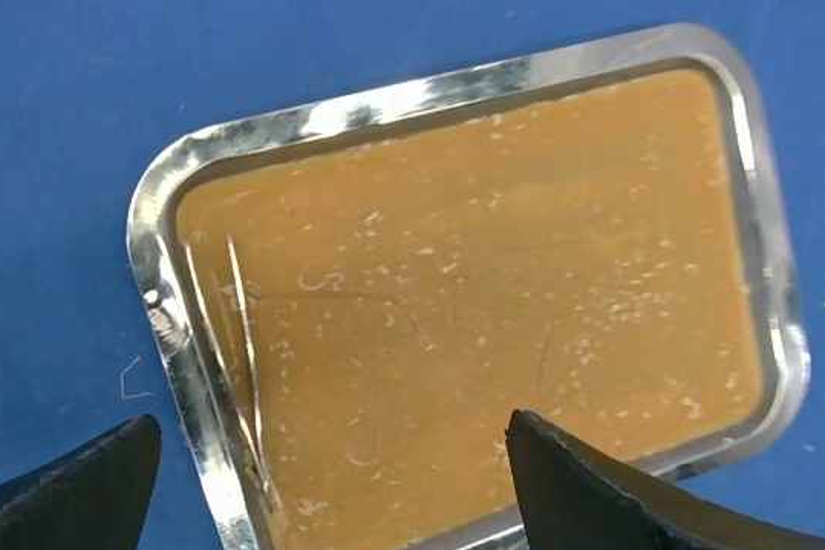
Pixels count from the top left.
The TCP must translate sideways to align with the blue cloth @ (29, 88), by 10.4cm left.
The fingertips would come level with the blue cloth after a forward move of 10.9cm.
